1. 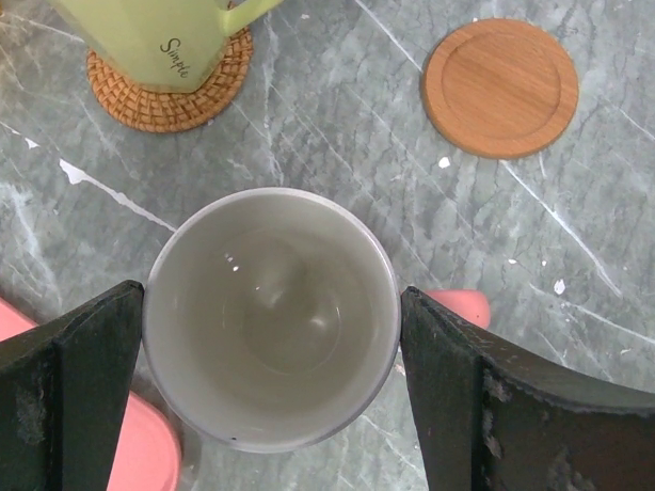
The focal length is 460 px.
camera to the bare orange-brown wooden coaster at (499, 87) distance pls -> roughly 27.3 centimetres
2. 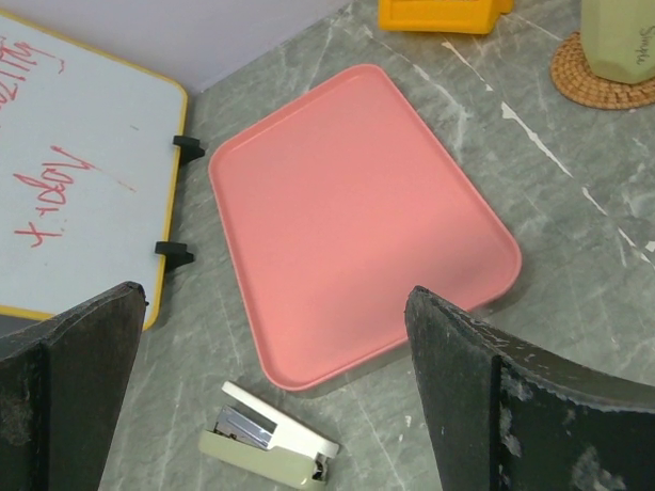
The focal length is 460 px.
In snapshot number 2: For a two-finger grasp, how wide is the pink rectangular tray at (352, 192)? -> roughly 22.2 centimetres
